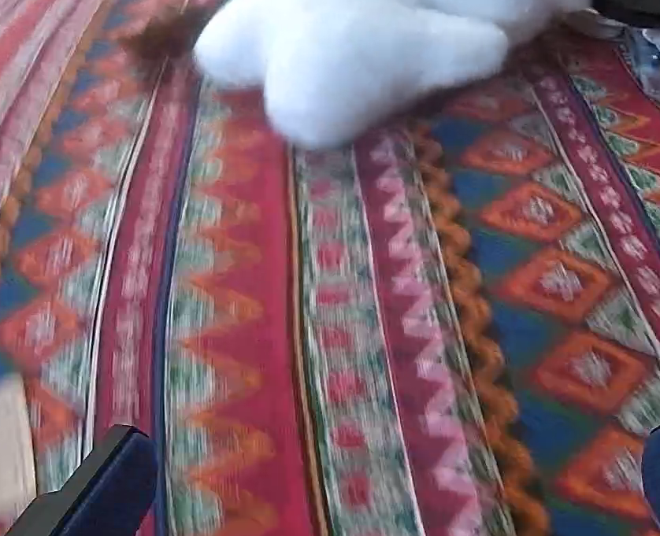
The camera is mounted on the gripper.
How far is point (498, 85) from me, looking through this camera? ~20.8cm
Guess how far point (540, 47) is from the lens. ~23.2cm
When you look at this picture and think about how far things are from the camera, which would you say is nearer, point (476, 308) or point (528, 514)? point (528, 514)
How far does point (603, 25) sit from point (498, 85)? ~11.0cm
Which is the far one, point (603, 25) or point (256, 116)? point (603, 25)
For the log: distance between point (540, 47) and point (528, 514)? ~23.7cm
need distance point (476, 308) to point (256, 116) ~12.7cm
